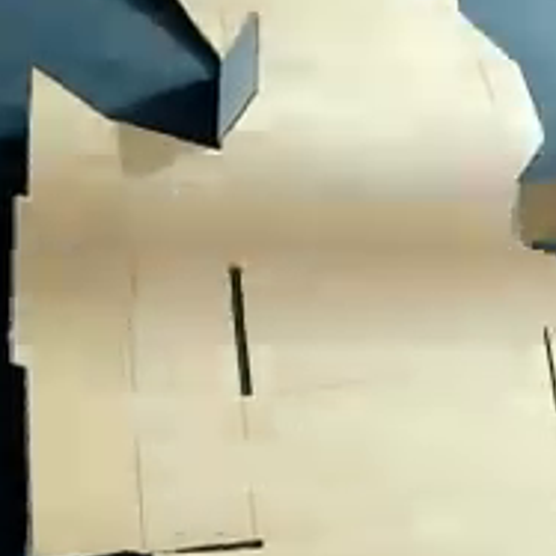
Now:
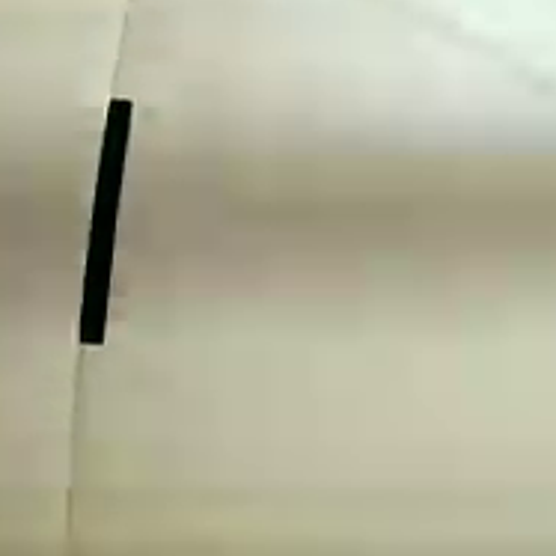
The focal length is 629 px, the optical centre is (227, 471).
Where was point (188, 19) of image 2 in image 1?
[243, 189]
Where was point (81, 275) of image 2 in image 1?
[217, 353]
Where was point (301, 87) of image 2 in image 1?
[305, 229]
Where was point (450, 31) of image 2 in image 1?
[382, 167]
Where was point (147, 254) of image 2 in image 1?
[245, 339]
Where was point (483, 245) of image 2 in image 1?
[408, 312]
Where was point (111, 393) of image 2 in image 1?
[239, 415]
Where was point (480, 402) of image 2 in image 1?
[414, 404]
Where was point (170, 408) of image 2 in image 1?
[267, 421]
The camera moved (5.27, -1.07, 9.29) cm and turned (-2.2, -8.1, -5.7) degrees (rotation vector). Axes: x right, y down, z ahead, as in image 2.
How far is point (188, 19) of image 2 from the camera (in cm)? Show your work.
In image 1: (243, 189)
Lens distortion: too large to triangulate
Depth by eye: about 10.7 cm
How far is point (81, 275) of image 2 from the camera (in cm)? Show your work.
In image 1: (217, 353)
Lens distortion: too large to triangulate
Depth by eye: about 10.0 cm
